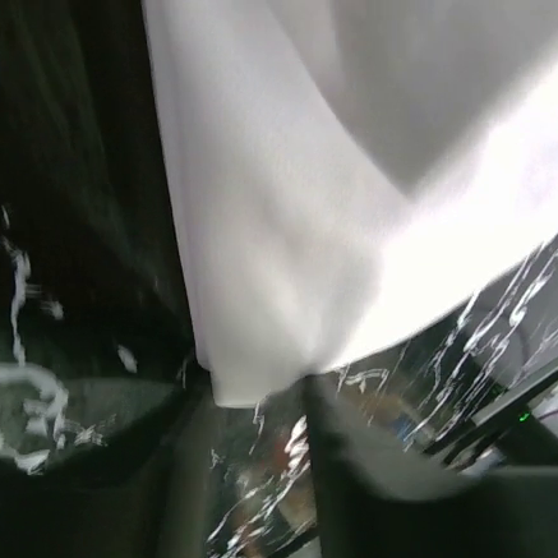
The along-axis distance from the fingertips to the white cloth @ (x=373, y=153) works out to one centimetre.
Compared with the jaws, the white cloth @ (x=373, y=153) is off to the right.
